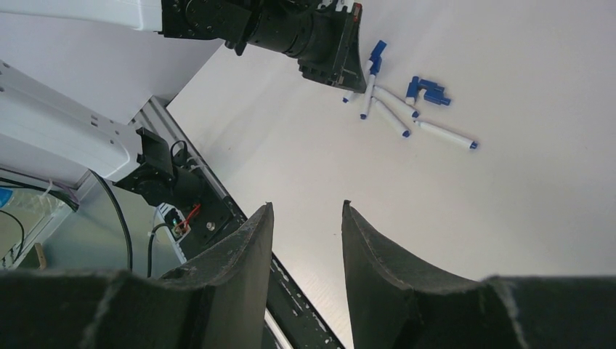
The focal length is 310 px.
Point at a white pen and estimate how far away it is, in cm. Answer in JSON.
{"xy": [433, 129], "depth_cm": 40.3}
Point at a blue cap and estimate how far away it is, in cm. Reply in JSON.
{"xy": [5, 192], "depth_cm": 61.9}
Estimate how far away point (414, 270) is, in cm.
7.5
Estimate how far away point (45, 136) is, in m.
0.331
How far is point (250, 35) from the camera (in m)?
0.318
